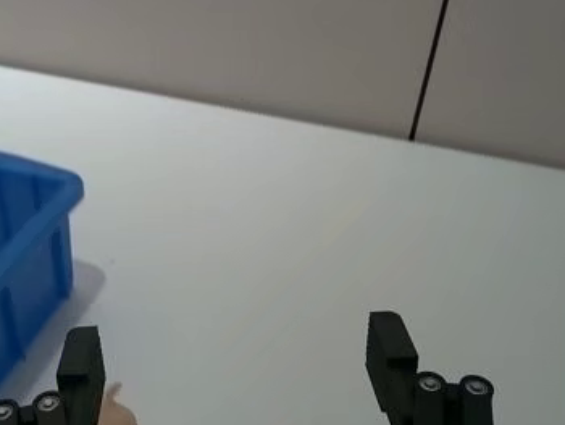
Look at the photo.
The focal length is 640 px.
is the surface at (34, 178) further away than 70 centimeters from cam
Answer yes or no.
No
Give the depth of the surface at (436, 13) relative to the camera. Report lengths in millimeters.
479 millimeters
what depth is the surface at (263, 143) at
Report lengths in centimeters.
51.0 centimeters
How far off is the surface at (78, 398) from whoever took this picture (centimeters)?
15.2 centimeters
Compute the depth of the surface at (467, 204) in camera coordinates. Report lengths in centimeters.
47.0 centimeters
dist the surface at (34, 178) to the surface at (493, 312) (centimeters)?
26.9 centimeters
